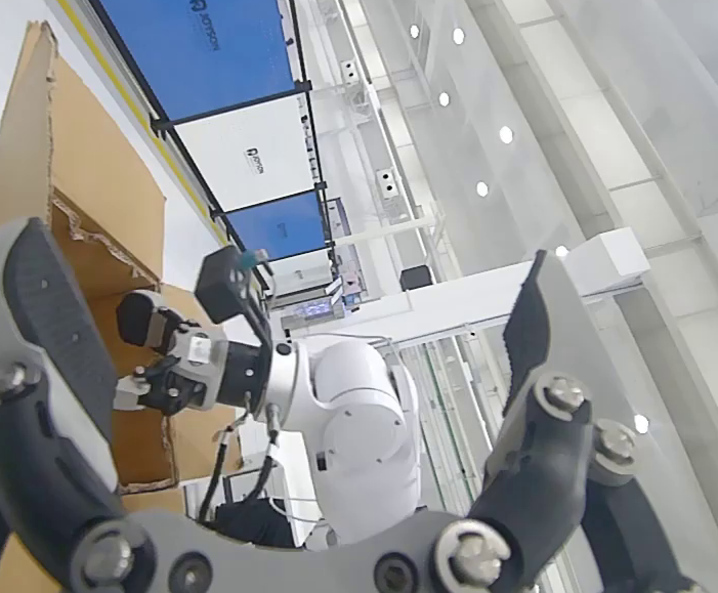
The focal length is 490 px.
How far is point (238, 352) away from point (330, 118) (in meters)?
6.823

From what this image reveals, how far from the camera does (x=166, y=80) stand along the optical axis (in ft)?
9.189

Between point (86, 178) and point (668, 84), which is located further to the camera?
point (668, 84)

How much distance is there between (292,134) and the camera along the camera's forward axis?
3.622m

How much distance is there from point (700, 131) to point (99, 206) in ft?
17.691

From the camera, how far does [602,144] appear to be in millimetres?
5046

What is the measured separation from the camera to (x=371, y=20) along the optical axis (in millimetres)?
6927

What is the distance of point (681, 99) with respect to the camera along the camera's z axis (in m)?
4.510

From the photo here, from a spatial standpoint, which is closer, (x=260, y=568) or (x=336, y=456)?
(x=260, y=568)

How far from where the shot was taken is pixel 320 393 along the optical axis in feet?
1.475

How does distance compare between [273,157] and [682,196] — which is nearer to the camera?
[273,157]

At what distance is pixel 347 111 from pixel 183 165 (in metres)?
3.705

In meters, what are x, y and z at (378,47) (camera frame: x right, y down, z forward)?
(0.316, -3.665, 6.913)

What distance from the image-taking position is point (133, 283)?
21.91 inches

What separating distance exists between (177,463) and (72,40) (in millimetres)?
2397

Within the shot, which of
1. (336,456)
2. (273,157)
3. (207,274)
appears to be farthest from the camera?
(273,157)

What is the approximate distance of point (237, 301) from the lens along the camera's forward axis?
367 millimetres

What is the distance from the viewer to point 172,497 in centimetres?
49.9

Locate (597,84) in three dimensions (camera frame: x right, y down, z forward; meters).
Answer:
(2.514, -2.232, 5.198)

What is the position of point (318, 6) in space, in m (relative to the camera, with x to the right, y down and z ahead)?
(-0.547, -4.134, 6.503)

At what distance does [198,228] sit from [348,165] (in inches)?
135.44

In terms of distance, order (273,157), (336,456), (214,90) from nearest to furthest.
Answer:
(336,456) → (214,90) → (273,157)

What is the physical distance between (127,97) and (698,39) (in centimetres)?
467.5
